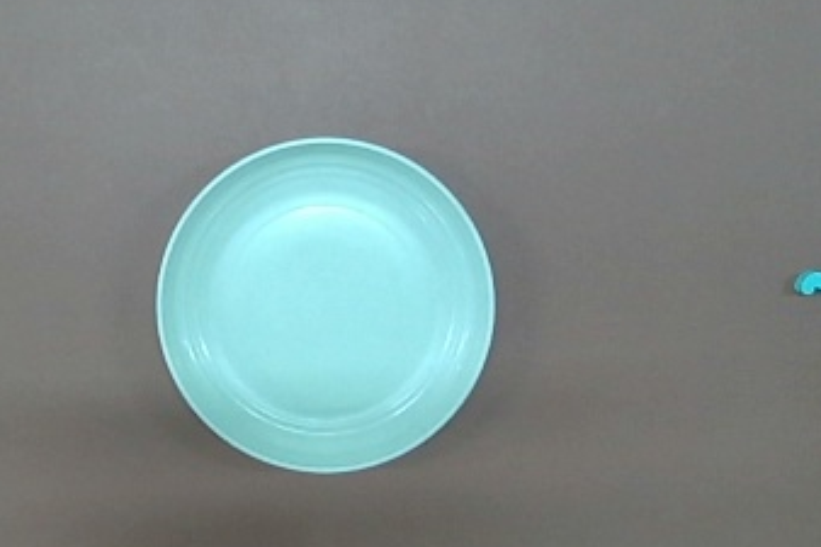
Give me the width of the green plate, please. around 19.6 cm
